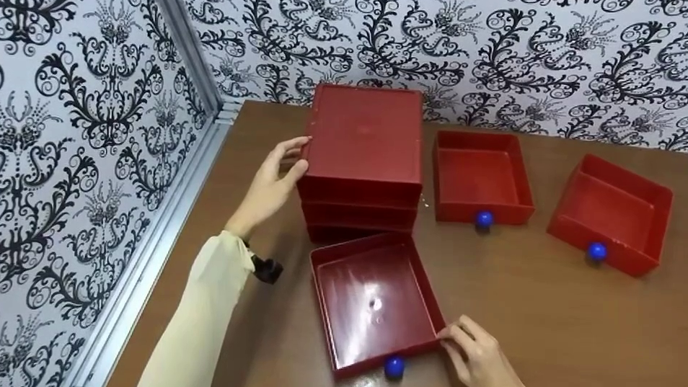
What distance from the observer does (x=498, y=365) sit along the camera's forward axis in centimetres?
49.3

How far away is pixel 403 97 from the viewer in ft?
2.079

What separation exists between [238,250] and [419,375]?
35.4 cm

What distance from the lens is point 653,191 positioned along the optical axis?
731mm

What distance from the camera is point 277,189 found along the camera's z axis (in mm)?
507

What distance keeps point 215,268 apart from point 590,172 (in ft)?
2.413

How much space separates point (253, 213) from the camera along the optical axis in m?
0.492

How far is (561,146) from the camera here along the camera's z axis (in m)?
0.846

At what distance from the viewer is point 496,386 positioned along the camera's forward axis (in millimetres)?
492

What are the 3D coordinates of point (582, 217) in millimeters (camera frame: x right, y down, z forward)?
(465, 46, 694)

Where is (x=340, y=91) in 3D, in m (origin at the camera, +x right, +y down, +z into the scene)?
(-0.005, -0.175, 0.647)

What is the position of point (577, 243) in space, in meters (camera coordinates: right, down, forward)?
(0.450, 0.096, 0.686)

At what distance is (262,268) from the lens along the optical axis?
1.633 feet

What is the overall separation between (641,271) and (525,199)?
241 mm

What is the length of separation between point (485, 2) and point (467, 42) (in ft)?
0.275

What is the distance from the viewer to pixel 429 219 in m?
0.757
